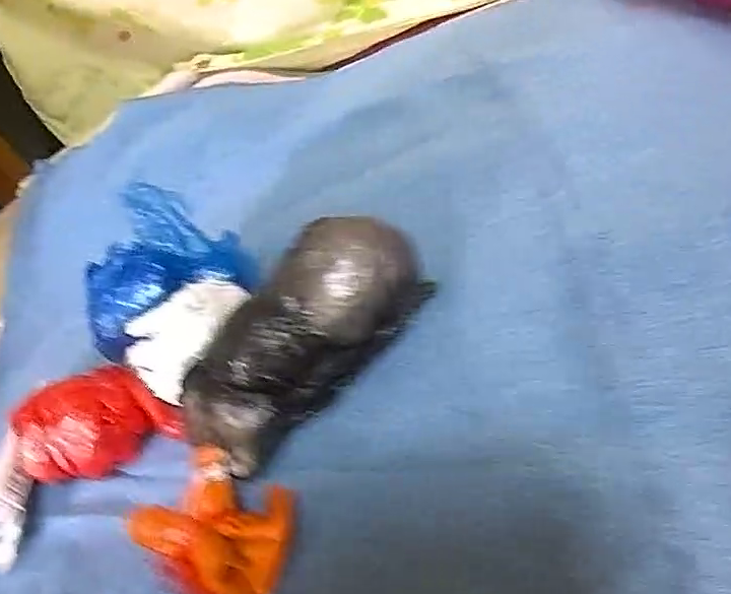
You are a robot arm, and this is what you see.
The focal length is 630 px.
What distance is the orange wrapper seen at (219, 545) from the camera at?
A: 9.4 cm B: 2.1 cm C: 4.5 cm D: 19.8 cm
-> D: 19.8 cm
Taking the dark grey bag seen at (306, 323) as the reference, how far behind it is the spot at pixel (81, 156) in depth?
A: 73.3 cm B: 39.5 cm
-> B: 39.5 cm
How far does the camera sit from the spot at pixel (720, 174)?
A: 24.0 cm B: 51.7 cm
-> A: 24.0 cm
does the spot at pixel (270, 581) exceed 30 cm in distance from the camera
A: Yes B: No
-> B: No
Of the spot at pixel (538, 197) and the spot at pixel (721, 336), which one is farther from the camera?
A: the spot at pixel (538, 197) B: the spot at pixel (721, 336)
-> A: the spot at pixel (538, 197)
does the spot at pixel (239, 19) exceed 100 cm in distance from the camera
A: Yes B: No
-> B: No
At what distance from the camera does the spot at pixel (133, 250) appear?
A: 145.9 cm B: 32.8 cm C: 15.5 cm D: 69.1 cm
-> B: 32.8 cm
